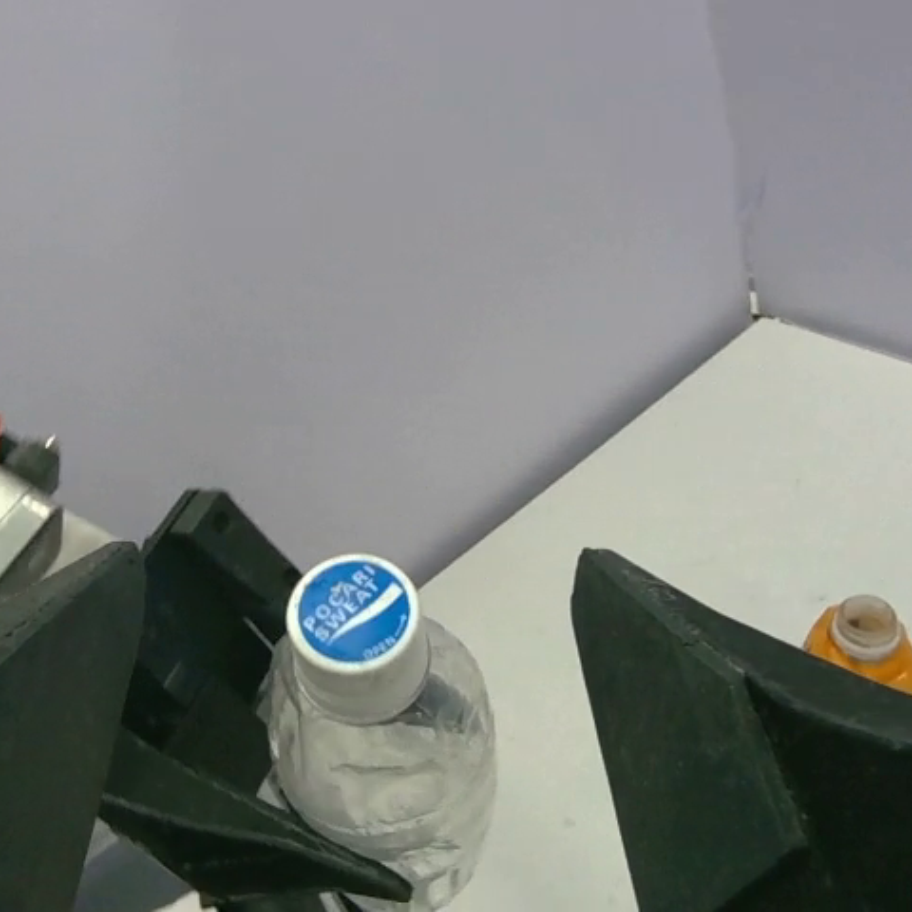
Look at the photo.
The forward offset of the orange bottle at 855,635 from the gripper's fingertips along the tool axis is 0.119 meters.
In the photo, the orange bottle at 855,635 is found to the right of the gripper.
The distance from the camera to the white cap at 358,641 is 0.177 meters.
